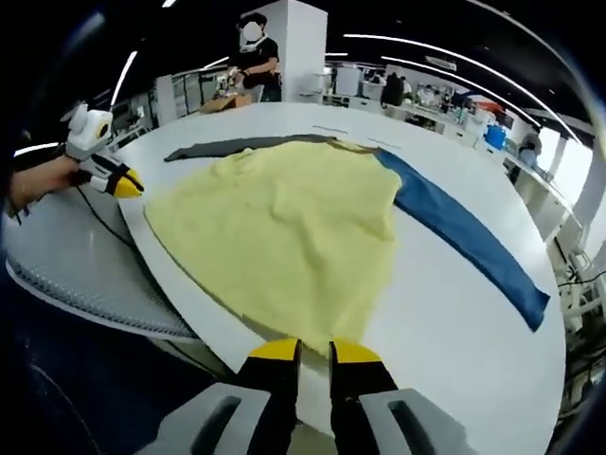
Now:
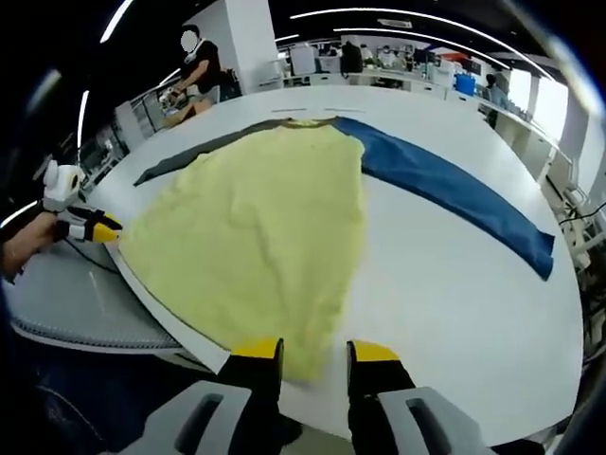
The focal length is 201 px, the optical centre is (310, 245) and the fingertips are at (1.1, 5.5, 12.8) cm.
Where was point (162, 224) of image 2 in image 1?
[197, 203]
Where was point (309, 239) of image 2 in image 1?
[344, 253]
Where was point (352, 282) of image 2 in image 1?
[377, 299]
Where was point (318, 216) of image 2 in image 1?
[355, 235]
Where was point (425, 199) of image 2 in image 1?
[443, 240]
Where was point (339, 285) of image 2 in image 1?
[366, 301]
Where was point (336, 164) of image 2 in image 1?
[374, 191]
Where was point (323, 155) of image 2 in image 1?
[363, 181]
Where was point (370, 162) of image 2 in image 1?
[403, 197]
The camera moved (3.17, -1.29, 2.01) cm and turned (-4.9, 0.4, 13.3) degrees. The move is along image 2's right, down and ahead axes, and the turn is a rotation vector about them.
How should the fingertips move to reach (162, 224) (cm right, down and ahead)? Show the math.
Match in image 1: (197, 203)
Lens distortion: too large to triangulate
Depth ≈ 23.2 cm
Right of the camera ≈ -21.5 cm
Down from the camera ≈ -3.1 cm
From the fingertips = (right, down, depth) - fingertips = (-21.5, -3.1, 23.2) - (1.1, 5.5, 12.8) = (-22.6, -8.6, 10.4) cm
Would the fingertips close on that exact spot? no
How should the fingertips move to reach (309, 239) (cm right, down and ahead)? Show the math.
Match in image 1: (344, 253)
Lens distortion: small
Corrected for the turn = (344, 253) rotated by (4.9, -0.4, -13.3) degrees = (342, 228)
Shift in x = 342 - 309 = 33 px
Pixels from centre = 342 - 310 = 32 px
Depth = (focal length * move right - pixels from centre * move ahead) / shift = (201 * 3.17 - 32 * 2.01) / 33 = (637.17 - 64.32) / 33 = 572.85 / 33 = 17.4 cm
Right of the camera = (x - centre x) * depth / focal length = (309 - 310) * 17.4 / 201 = -0.1 cm
Down from the camera = (y - centre y) * depth / focal length = (239 - 245) * 17.4 / 201 = -0.5 cm
From the fingertips = (right, down, depth) - fingertips = (-0.1, -0.5, 17.4) - (1.1, 5.5, 12.8) = (-1.2, -6.0, 4.6) cm
Would the fingertips close on that exact spot? no
